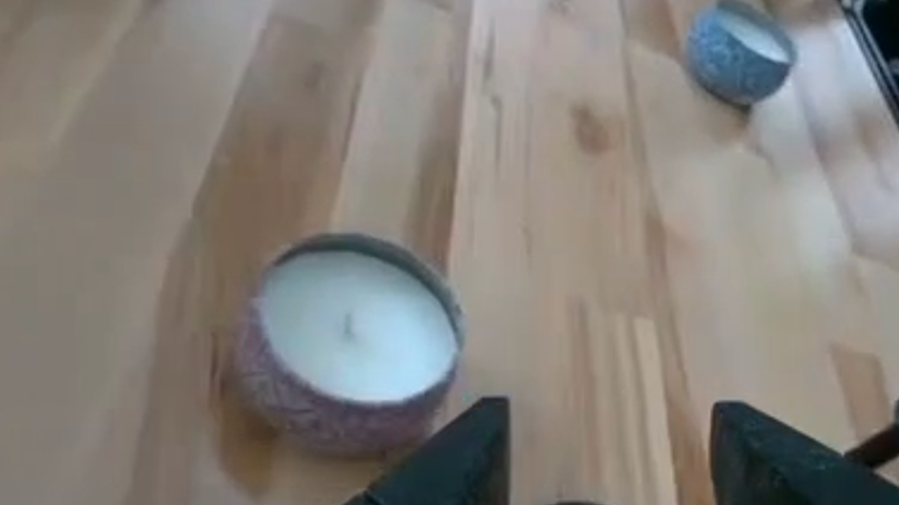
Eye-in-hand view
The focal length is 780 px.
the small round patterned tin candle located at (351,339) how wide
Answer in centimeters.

5.8

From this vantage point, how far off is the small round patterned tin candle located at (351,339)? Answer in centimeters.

21.5

